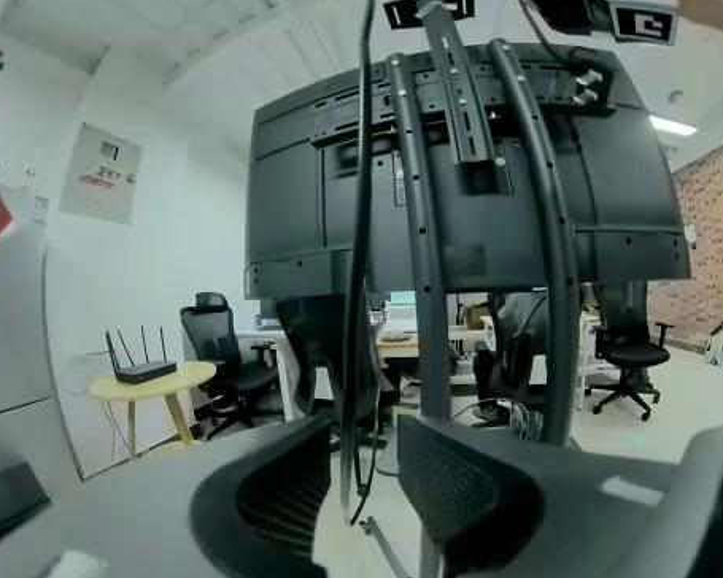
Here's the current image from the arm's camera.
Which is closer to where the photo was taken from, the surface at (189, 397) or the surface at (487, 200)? surface at (487, 200)
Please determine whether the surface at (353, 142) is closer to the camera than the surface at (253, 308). yep
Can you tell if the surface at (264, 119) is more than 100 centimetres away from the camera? nope
